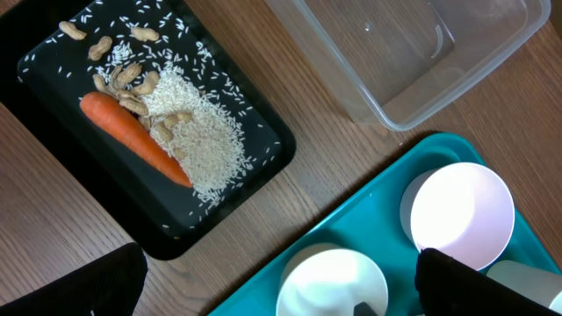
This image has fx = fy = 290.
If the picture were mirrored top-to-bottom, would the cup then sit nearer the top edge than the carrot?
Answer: Yes.
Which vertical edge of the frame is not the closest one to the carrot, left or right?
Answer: Right.
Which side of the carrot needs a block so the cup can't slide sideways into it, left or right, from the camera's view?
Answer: Right.
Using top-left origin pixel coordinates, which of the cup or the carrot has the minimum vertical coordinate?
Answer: The carrot.
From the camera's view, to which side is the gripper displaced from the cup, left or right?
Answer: Left.
